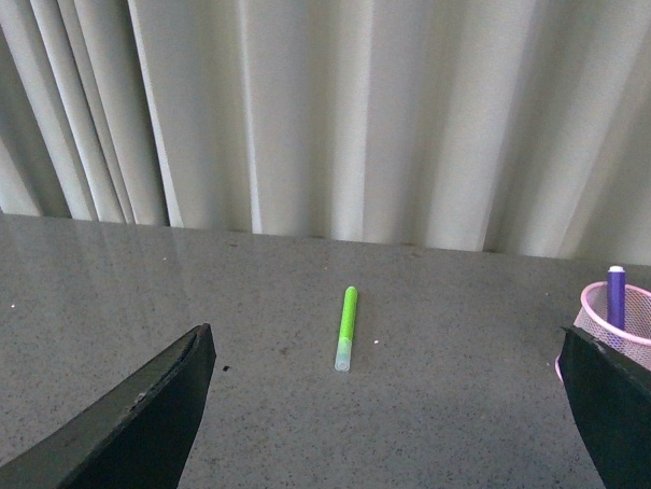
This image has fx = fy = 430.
Is the gap between the fingertips and the purple pen smaller than 1 metre? yes
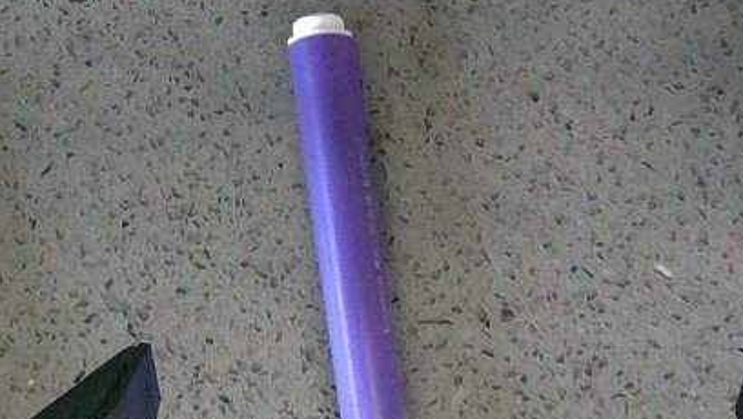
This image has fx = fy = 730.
Is the gap between the fingertips and the purple pen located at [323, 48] smaller than 0.17 metres? yes
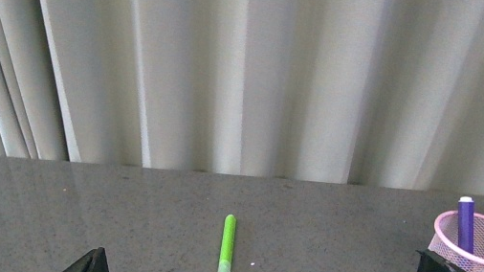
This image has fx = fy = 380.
Is the gap between the fingertips and the purple pen smaller than 0.9 metres? yes
